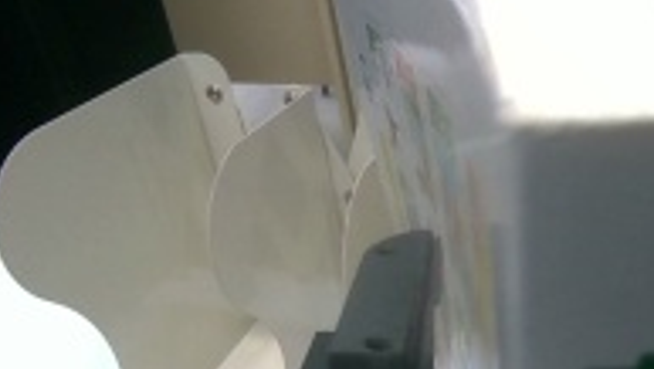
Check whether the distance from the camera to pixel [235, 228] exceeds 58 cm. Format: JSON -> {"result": false}
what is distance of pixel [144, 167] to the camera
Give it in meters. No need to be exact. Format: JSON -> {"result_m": 0.39}
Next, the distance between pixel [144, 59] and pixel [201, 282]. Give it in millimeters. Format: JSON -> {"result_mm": 1212}
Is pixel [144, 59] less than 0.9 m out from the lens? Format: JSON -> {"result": false}
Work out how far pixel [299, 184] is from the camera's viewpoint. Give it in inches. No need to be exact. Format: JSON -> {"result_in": 15}
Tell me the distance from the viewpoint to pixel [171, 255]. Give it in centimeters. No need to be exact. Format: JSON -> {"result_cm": 41}
